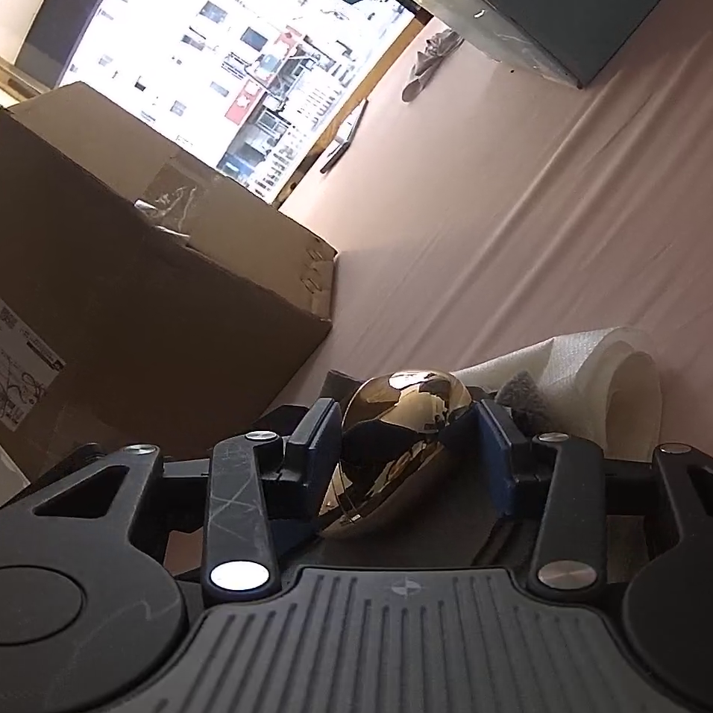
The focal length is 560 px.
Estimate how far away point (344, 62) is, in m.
3.365
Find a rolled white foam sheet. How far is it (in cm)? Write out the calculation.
Position in the image: (613, 372)
Edges: (549, 425), (593, 330)
Apparent size = √((593 - 549)² + (425 - 330)²) = 105 px
Real size ≈ 2.6 cm
Distance = focal length × real size / apparent size = 560 × 2.6 / 105 = 13.9 cm
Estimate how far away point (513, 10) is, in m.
0.244
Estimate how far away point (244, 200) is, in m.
0.449
